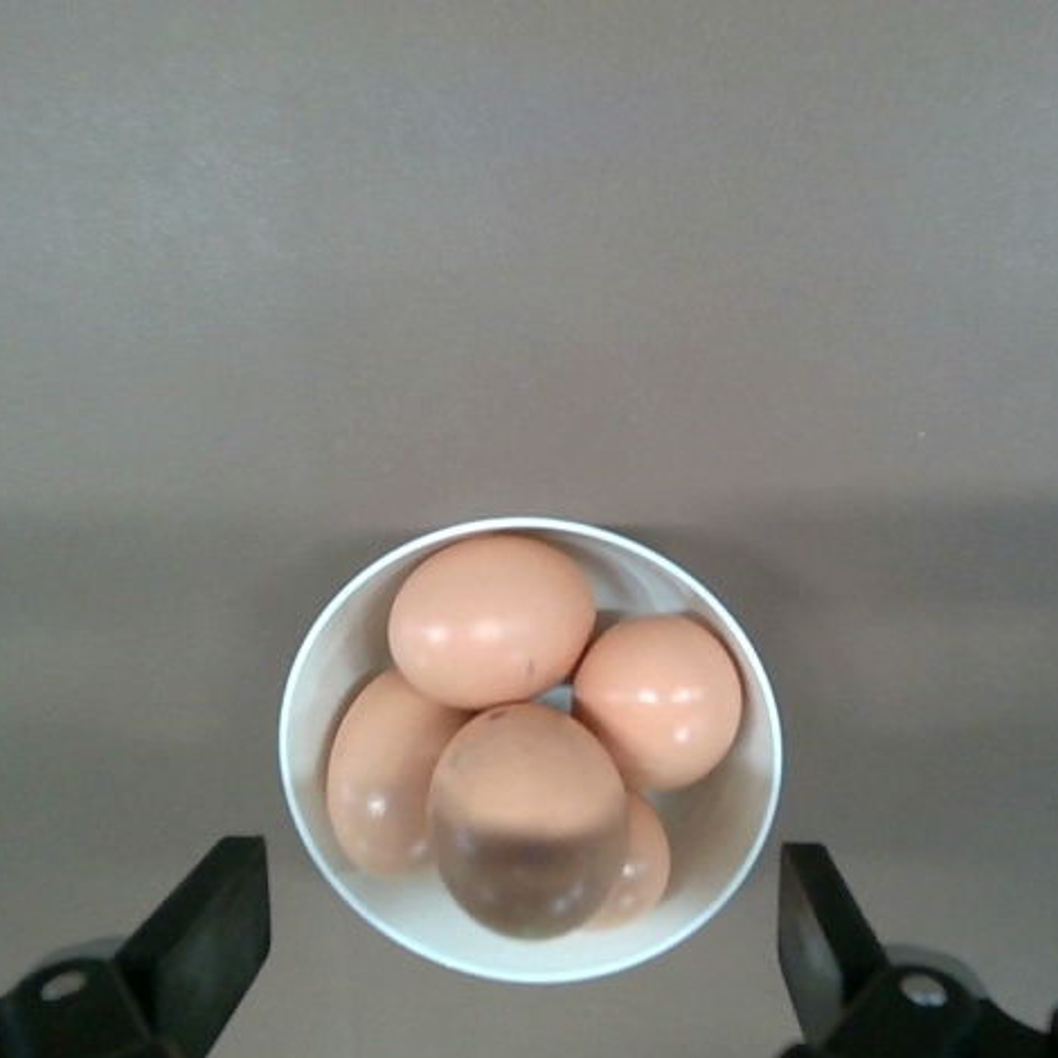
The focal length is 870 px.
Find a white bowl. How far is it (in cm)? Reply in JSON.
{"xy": [721, 816], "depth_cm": 21.9}
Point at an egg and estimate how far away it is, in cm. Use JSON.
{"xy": [525, 798], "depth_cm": 17.9}
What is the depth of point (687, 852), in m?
0.22
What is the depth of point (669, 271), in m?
0.23
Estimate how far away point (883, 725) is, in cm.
25.0
